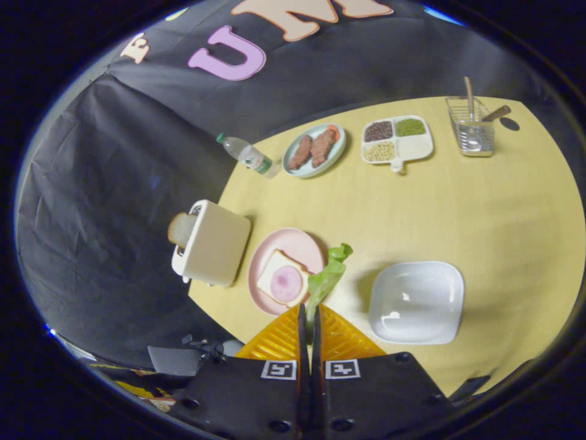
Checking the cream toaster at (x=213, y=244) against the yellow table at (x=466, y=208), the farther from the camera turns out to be the cream toaster.
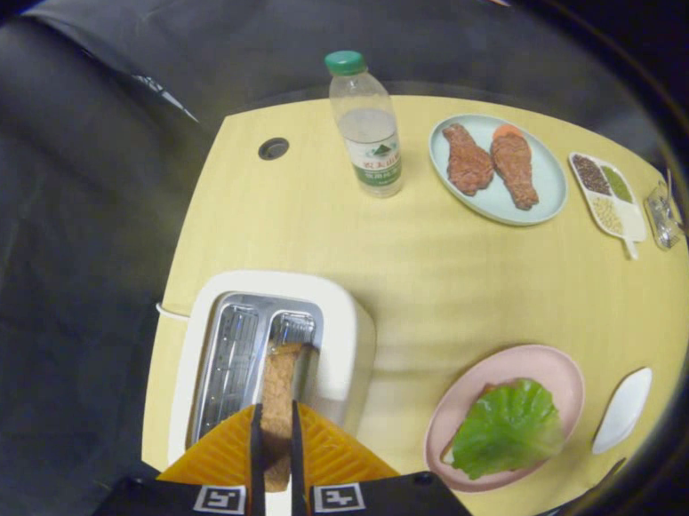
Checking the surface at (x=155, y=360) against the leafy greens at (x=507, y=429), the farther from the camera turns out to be the surface at (x=155, y=360).
